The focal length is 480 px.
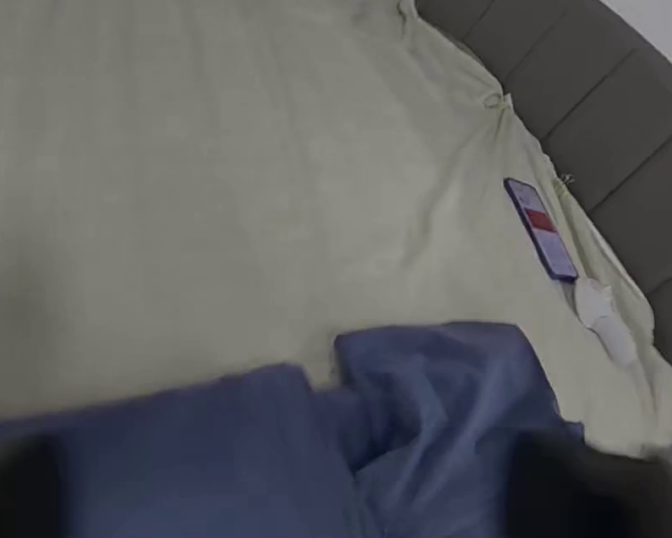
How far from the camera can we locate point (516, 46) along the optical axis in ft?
2.67

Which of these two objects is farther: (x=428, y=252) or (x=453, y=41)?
(x=453, y=41)

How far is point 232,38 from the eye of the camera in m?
0.48

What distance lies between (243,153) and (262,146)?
0.03 meters

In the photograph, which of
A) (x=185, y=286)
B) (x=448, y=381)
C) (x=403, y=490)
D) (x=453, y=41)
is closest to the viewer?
(x=403, y=490)

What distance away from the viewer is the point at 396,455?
26.7cm

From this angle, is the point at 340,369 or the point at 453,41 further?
the point at 453,41

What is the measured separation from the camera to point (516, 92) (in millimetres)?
816

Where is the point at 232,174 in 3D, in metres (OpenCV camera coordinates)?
(-0.080, -0.073, 0.359)

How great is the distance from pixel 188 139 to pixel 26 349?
21.0 centimetres

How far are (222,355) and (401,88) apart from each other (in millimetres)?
507

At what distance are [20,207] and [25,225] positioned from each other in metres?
0.01

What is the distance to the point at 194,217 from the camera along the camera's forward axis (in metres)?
0.32

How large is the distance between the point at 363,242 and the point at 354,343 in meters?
0.11

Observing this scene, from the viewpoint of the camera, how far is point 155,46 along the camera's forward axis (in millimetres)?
392

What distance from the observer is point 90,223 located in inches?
10.38

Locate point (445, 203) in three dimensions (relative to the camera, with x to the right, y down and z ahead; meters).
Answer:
(0.122, -0.071, 0.520)

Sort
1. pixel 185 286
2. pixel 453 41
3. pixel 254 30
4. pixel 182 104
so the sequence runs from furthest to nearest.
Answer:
pixel 453 41 > pixel 254 30 > pixel 182 104 > pixel 185 286

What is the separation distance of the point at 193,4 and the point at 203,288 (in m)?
0.38

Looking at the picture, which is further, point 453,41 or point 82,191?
point 453,41

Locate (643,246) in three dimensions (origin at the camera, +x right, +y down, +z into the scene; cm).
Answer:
(46.9, -2.1, 63.9)

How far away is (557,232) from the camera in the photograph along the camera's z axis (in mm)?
661

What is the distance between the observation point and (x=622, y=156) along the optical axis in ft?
2.18
